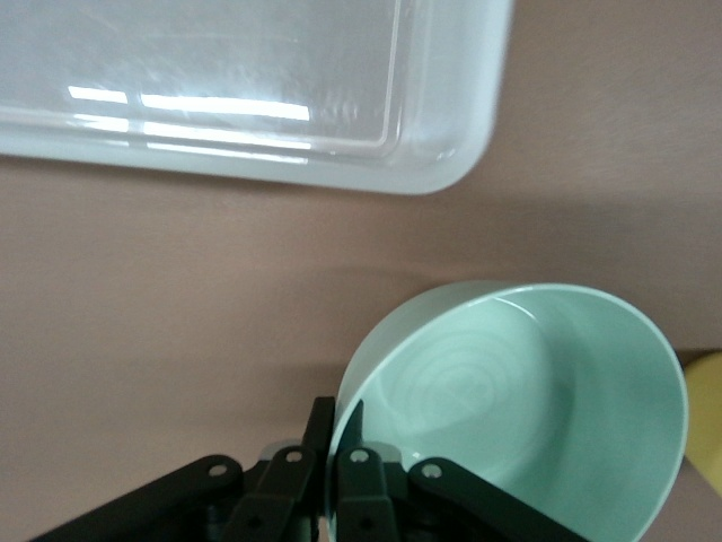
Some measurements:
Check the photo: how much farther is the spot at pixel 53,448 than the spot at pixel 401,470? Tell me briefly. Around 0.091m deeper.
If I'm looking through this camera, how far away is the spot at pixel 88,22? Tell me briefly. Depth: 0.171m.
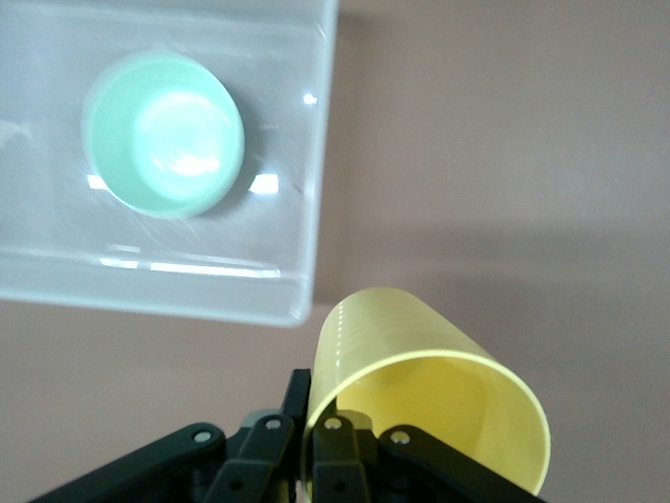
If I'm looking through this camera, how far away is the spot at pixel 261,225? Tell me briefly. Depth: 0.356m.
